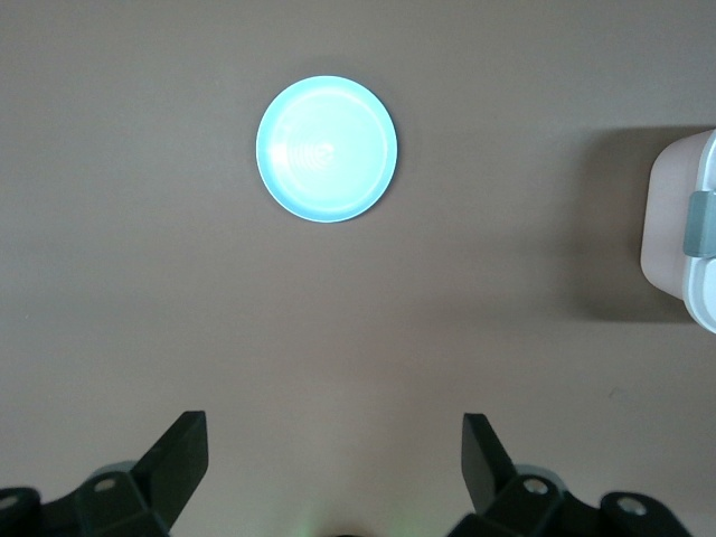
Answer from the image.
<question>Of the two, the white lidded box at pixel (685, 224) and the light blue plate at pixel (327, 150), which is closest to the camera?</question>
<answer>white lidded box</answer>
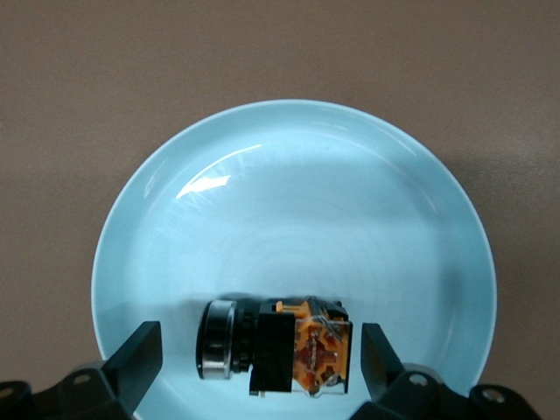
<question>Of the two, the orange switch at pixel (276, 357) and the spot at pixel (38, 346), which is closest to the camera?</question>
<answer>orange switch at pixel (276, 357)</answer>
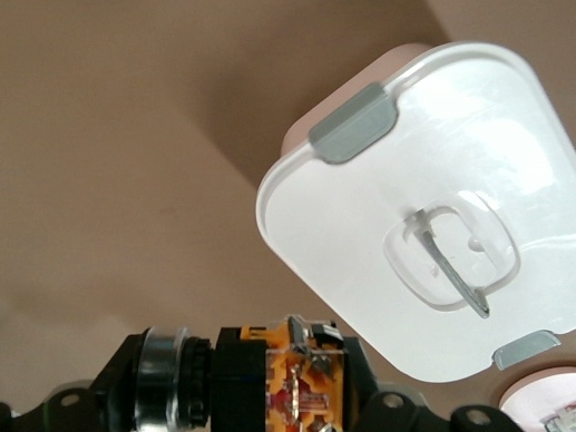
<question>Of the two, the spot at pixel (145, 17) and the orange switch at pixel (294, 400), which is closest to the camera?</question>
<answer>orange switch at pixel (294, 400)</answer>
